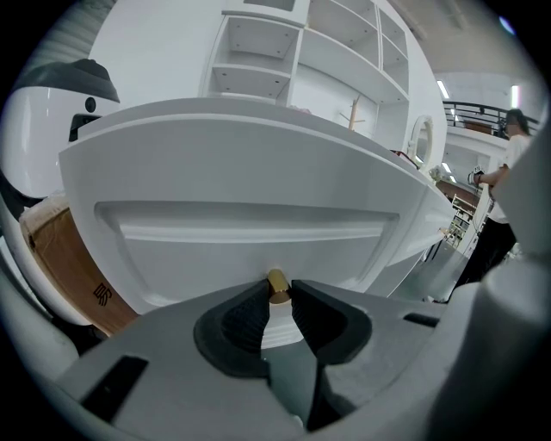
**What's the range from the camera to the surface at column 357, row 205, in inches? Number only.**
4

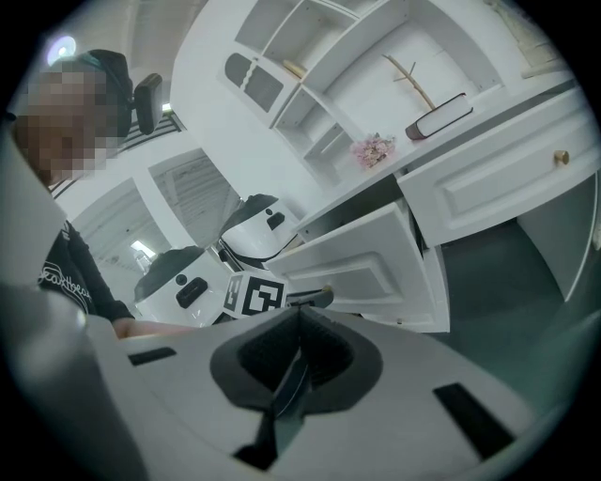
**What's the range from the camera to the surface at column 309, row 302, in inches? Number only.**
9

